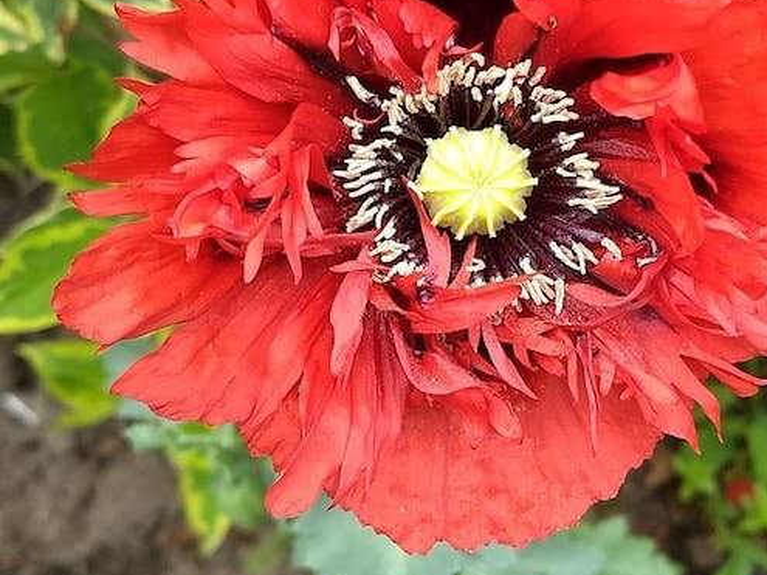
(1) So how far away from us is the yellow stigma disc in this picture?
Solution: The yellow stigma disc sits about 269 mm away.
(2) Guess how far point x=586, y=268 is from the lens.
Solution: 277 mm, roughly.
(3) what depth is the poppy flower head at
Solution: 270 mm from the camera.
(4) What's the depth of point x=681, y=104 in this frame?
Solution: 239 mm.
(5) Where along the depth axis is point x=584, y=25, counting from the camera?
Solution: 251 mm.
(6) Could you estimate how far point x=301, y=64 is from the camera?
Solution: I'd estimate 253 mm.
